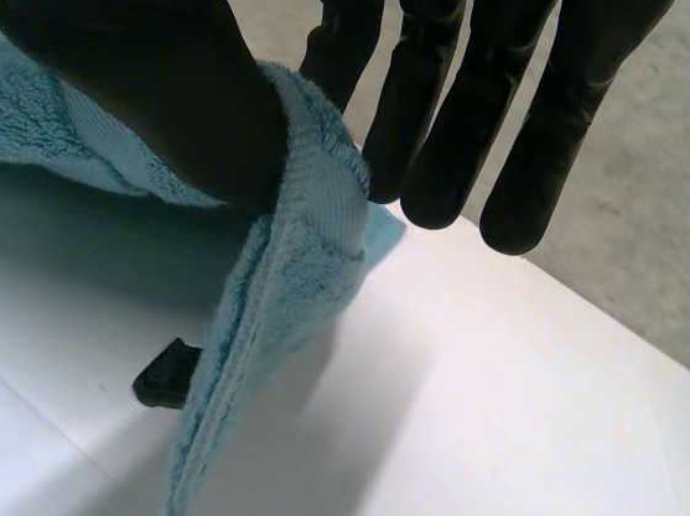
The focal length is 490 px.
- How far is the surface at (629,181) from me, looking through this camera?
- The camera is 0.563 meters from the surface at (629,181).
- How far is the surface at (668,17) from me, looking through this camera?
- The camera is 0.499 meters from the surface at (668,17).
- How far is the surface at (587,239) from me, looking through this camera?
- The camera is 0.602 meters from the surface at (587,239).
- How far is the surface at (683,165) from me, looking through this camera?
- The camera is 0.536 meters from the surface at (683,165).
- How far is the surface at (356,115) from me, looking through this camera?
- The camera is 0.672 meters from the surface at (356,115).
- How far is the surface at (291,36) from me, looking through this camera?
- The camera is 0.673 meters from the surface at (291,36).
